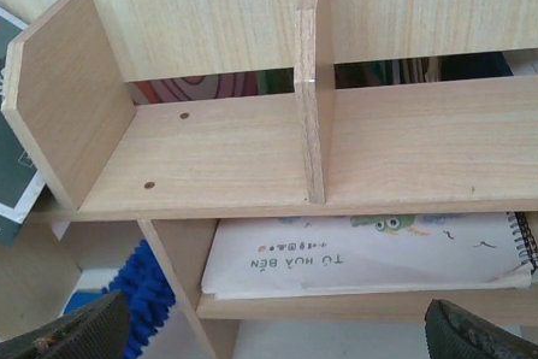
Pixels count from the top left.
how far to the spiral notebook from the fingertips
[inches] Just the number.
Answer: 11.2
How much do the fingers need to go left or right to get in line with the divider at pixel column 68, row 106 in inches? Just the number. Count right as positive.
Answer: -6.1
Tell me the distance from the viewpoint to the divider at pixel column 68, row 106. [inches] Just the number.
Answer: 13.5
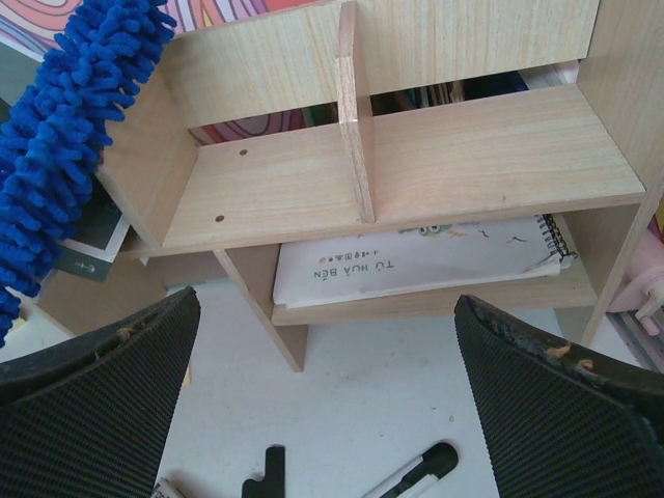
how far to the spiral notebook from the fingertips
[inches] Just the number.
Answer: 11.1
How much do the fingers need to go left or right to get in line with the fluffy blue duster in inches? Just the number. Positive means right.
Answer: -5.6
Tell me the distance from the viewpoint to the divider at pixel column 354, row 95. [inches] Just the number.
Answer: 9.8
